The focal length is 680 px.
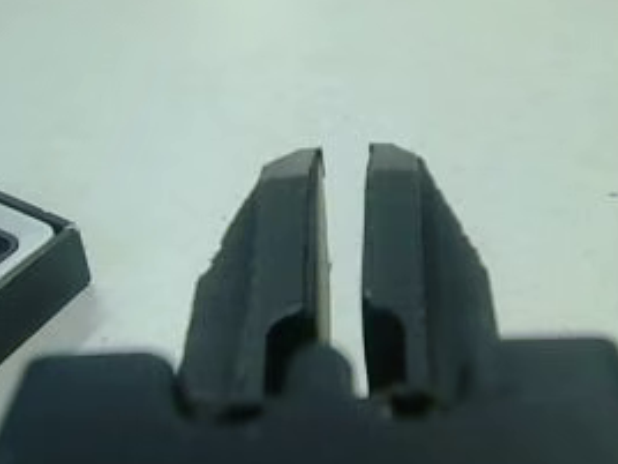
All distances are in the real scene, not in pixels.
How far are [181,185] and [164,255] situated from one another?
0.033m

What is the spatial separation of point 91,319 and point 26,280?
22mm

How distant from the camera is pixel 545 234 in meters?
0.218

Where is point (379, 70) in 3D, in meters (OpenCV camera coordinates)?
(0.031, -0.071, 0.295)

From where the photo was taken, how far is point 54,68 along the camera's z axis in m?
0.290

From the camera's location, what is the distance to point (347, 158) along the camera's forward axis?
0.247 meters

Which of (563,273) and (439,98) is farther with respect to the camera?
(439,98)

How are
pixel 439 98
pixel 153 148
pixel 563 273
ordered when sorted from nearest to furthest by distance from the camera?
pixel 563 273 < pixel 153 148 < pixel 439 98

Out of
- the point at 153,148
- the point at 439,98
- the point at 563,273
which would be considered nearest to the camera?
the point at 563,273

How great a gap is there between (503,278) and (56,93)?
0.188 metres

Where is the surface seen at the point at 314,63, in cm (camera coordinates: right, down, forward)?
(0.3, -7.5, 29.9)

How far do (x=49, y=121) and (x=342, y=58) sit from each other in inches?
4.91

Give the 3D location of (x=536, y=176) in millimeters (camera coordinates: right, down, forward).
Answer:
(81, -20, 240)

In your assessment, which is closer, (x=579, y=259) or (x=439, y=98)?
(x=579, y=259)

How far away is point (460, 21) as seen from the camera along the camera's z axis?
0.331 m

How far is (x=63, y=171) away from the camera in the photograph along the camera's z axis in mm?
238

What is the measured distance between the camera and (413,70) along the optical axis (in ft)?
0.969

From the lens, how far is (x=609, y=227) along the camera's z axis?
8.74 inches

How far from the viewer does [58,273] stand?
184 millimetres

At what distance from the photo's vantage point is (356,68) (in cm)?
29.6

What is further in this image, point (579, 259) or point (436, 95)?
point (436, 95)

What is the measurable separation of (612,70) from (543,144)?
75 millimetres

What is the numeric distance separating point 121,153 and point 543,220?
0.487 feet
